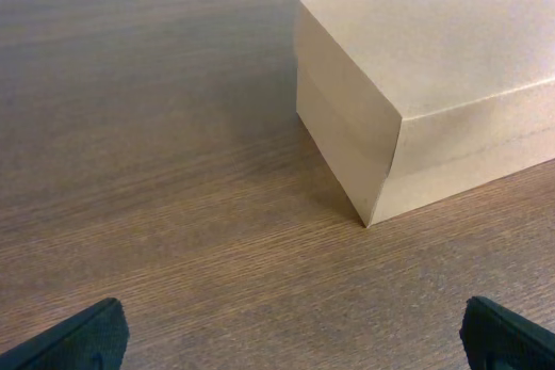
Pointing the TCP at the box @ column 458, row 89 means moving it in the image up.
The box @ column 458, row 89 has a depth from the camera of 17.4 centimetres.
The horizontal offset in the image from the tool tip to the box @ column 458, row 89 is 8.1 centimetres right.
